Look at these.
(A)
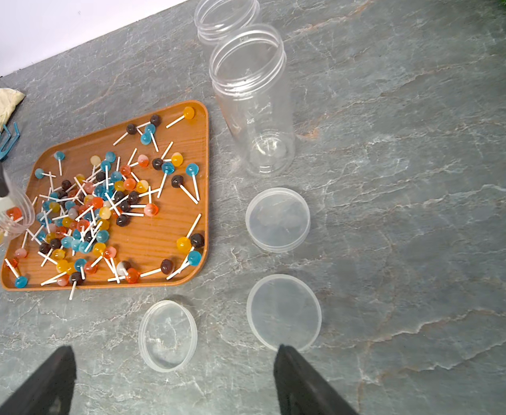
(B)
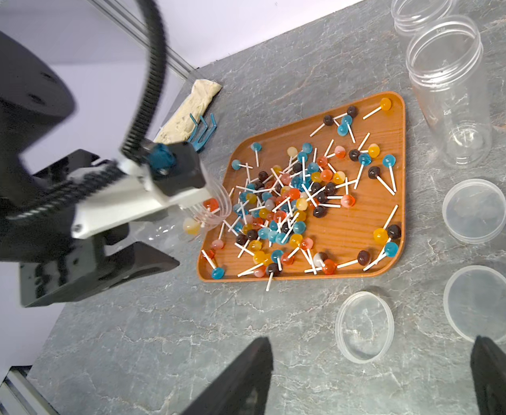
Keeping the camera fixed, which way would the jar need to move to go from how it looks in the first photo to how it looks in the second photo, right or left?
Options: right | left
right
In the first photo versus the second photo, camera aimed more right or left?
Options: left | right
right
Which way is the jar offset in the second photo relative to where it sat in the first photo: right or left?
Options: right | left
right
